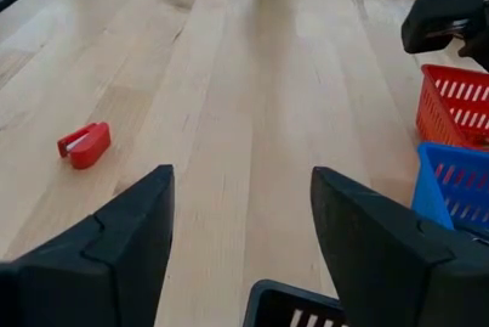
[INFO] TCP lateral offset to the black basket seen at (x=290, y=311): 1.0 in to the right
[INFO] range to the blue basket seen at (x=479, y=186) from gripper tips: 8.9 in
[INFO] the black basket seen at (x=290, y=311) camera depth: 6.7 in
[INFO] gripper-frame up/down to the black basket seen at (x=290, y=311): 3.3 in down
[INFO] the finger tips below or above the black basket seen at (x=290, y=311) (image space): above
